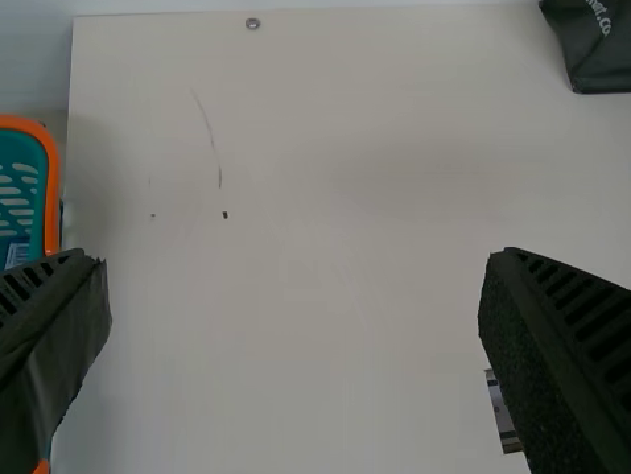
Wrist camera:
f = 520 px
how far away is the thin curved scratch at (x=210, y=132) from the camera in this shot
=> Roughly 45.7 centimetres.
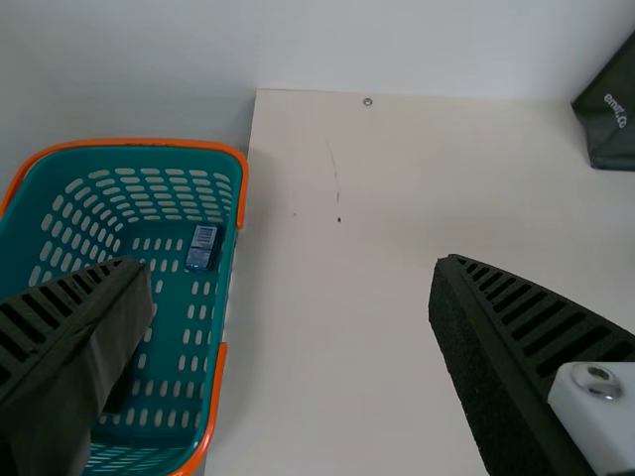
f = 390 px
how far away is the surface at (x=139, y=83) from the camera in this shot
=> Roughly 58.7 centimetres.
